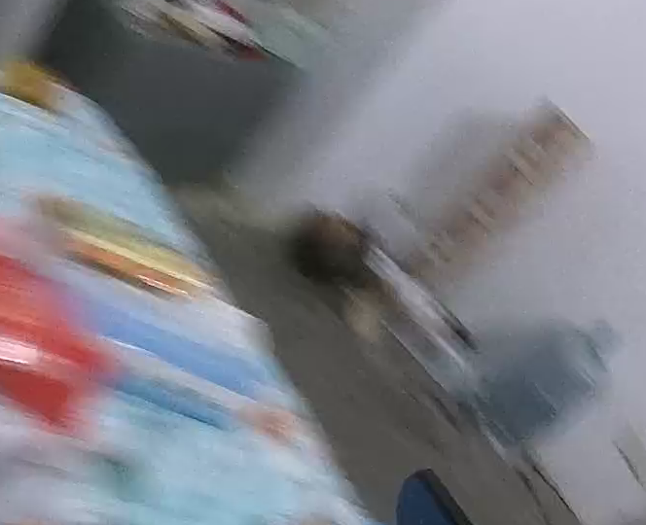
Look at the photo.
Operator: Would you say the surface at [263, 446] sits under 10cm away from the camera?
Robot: nope
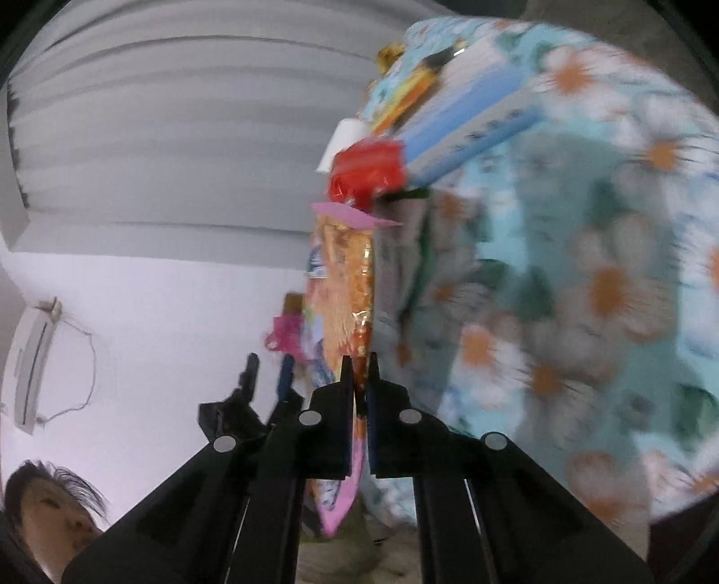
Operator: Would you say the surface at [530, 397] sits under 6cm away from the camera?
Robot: nope
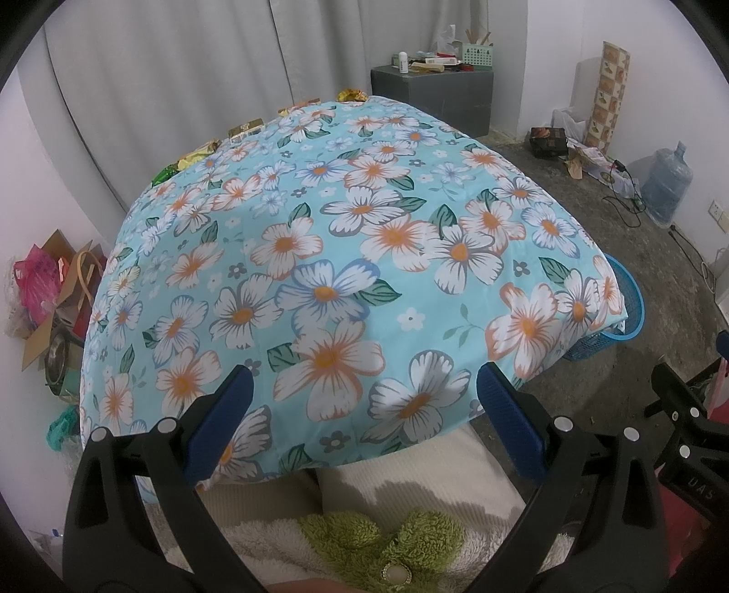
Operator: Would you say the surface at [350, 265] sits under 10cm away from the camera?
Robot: nope
